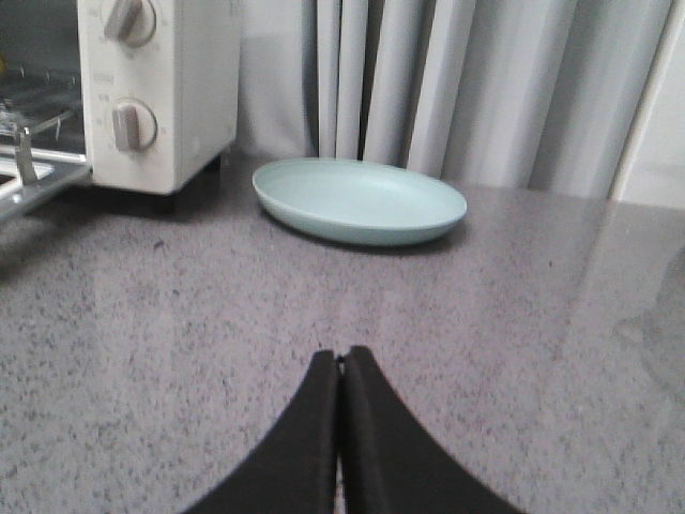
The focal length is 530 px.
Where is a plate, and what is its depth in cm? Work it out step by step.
Pixel: (340, 200)
Edges: (255, 192), (464, 213)
Size in the image = √((464 − 255)² + (213 − 192)²) = 210 px
Physical size ≈ 19.4 cm
Distance from the camera = focal length × physical size / size in the image = 530 × 19.4 / 210 = 49.0 cm
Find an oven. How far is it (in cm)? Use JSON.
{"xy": [120, 88], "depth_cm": 38.2}
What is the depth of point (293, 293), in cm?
35.5
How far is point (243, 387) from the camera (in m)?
0.265
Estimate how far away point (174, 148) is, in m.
0.402
